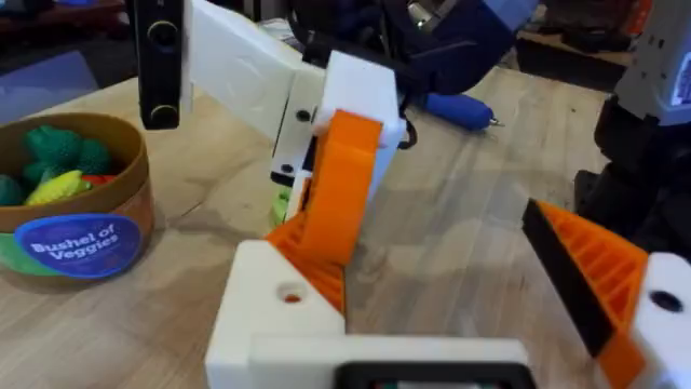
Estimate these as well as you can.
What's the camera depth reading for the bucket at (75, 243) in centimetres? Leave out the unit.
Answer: 29.2
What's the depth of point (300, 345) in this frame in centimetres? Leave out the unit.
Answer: 8.5
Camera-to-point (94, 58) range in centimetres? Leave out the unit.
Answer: 287.2
